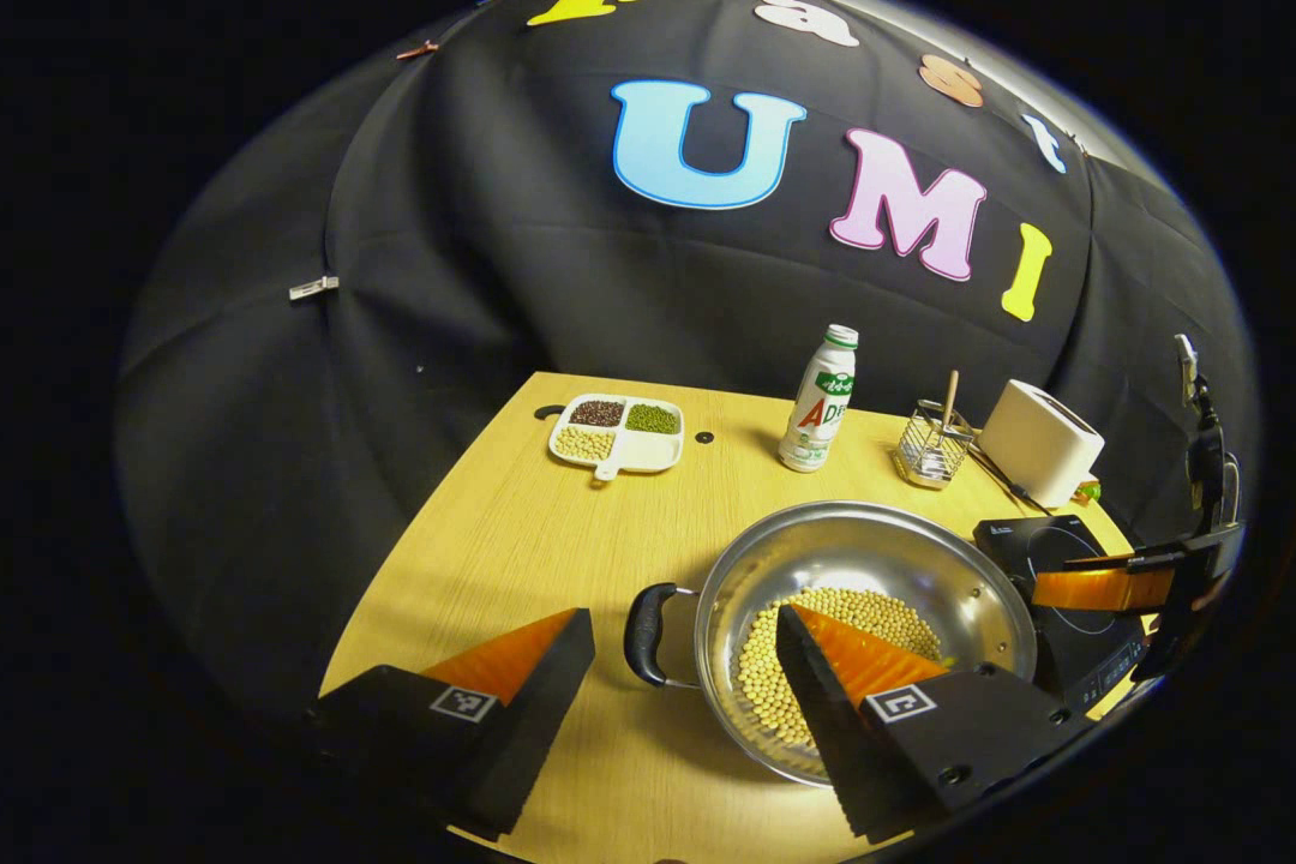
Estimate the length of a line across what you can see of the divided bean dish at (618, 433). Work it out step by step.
Physical span ≈ 16.4 cm
Edge pixels: (550, 437), (683, 437)
Apparent span = 683 - 550 = 133 px
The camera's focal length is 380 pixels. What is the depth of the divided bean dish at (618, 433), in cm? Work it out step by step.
Distance = focal length * physical span / apparent span = 380 * 16.4 / 133 = 46.9 cm
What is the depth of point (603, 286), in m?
0.585
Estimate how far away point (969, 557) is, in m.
0.260
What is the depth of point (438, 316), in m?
0.541
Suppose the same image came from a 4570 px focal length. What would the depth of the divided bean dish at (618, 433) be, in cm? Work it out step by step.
Distance = focal length * physical span / apparent span = 4570 * 16.4 / 133 = 563.5 cm
